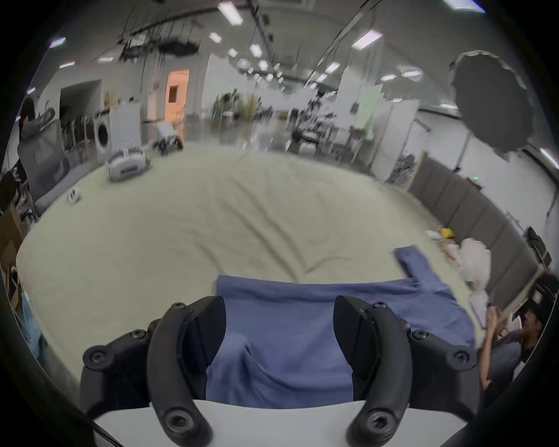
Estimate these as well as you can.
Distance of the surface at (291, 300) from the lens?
0.245 m
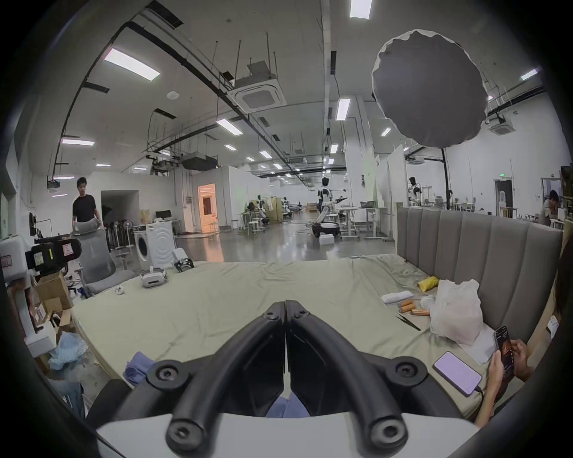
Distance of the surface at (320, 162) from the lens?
7.551 m
